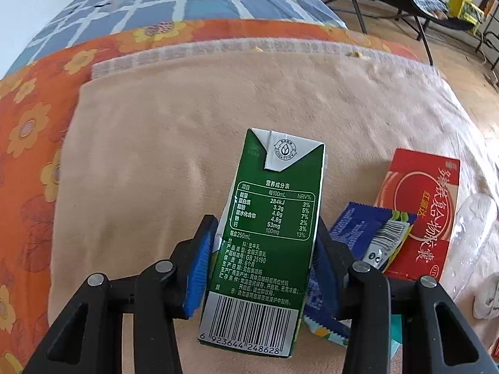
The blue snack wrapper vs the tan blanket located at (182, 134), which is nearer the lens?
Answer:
blue snack wrapper
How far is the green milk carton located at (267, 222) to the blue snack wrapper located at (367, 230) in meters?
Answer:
0.097
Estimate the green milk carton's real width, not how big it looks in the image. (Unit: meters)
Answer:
0.043
